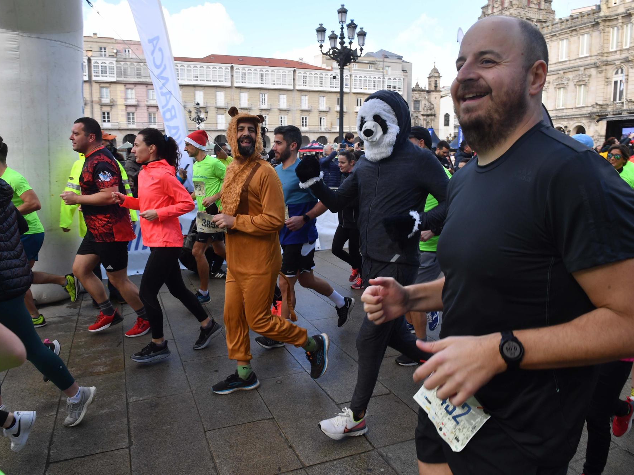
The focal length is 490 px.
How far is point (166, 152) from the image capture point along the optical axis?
476 centimetres

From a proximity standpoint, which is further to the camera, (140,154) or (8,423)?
(140,154)

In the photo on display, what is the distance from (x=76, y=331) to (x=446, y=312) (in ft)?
16.1

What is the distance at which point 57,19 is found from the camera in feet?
19.7

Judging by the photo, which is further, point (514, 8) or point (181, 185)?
point (514, 8)

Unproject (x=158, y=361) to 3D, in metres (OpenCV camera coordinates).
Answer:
(-1.45, 1.13, 4.51)

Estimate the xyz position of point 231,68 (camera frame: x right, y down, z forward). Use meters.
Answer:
(-13.14, -25.91, 75.35)

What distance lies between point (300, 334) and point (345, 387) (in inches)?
23.0

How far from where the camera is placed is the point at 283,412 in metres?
3.56

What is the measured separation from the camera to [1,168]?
475 centimetres

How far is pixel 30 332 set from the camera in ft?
10.7

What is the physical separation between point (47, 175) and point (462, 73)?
6.09m

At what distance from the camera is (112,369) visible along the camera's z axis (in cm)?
439

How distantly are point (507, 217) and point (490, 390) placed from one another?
51 centimetres

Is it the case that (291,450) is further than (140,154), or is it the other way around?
(140,154)

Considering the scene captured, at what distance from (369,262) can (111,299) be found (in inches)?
170

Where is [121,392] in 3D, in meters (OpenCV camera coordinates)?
(-1.55, 1.24, 3.93)

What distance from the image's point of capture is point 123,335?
527 cm

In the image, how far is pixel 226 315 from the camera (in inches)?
153

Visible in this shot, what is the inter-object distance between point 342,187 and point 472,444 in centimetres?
242

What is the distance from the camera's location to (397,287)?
5.75 feet

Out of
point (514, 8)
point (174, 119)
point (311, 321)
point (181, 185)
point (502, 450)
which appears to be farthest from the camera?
point (514, 8)

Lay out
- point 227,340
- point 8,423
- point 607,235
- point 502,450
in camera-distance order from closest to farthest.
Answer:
point 607,235, point 502,450, point 8,423, point 227,340
